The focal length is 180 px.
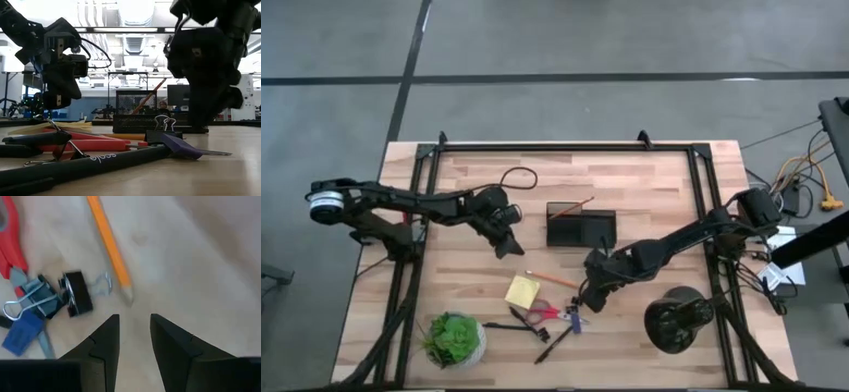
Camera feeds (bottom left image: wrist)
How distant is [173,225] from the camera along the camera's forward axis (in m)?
0.113

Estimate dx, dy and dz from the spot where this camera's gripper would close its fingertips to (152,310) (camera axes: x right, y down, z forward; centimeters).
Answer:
(1.0, -0.7, 1.2)

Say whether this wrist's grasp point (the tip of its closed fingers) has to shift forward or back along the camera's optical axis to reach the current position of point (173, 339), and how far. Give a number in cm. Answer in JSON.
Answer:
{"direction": "back", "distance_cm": 3.7}

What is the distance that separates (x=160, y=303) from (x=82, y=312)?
0.054 metres

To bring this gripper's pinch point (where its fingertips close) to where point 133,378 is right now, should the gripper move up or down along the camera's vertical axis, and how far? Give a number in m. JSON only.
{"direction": "down", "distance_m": 0.044}

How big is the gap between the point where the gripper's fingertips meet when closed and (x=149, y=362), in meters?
0.035

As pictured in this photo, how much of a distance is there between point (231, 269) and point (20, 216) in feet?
0.557

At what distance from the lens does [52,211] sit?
138 millimetres

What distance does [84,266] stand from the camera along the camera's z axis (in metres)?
0.134

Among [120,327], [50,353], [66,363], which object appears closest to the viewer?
[66,363]

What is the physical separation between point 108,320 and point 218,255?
75 mm

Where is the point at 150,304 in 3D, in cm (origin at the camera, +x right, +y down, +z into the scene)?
(1.4, 0.7, 12.2)

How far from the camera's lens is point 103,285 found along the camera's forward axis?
130mm

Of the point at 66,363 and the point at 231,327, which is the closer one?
the point at 66,363

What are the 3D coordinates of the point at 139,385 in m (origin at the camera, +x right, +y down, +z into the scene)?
(0.006, 0.066, 0.129)

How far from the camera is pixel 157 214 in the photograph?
115 millimetres

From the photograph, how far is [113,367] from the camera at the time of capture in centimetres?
7.7

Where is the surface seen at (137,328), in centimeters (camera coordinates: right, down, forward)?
(0.5, 2.4, 12.6)

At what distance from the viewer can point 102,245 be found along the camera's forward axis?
0.128 metres

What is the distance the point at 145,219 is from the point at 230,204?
49 mm

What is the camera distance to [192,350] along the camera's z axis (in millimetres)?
64

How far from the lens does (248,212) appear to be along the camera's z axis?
0.101 meters

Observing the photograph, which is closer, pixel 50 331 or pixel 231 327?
pixel 231 327

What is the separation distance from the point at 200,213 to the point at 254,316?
68 millimetres

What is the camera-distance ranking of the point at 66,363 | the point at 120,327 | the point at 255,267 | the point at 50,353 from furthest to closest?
the point at 50,353 > the point at 120,327 > the point at 255,267 > the point at 66,363
